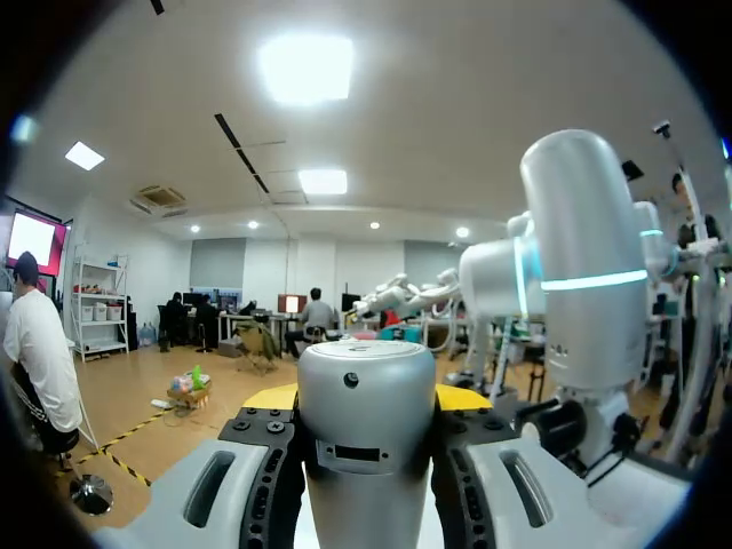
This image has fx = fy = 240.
From the viewpoint of this photo, the surface at column 318, row 165 is 2.56 metres away.
Measured from the camera, the surface at column 508, row 134 is 1.73 metres away.
Seen from the camera, the surface at column 243, row 293 lies at a depth of 4.46 metres.
The 3D distance between the surface at column 448, row 380 and the surface at column 508, row 134 comes to 2.50 metres.
With the surface at column 331, row 113 set to zero depth, the surface at column 448, row 380 sits at 0.48 metres.
From where the picture was taken, the surface at column 373, row 248 is about 4.72 metres away.
The z-distance from the camera to the surface at column 388, row 101 is 1.56 metres.
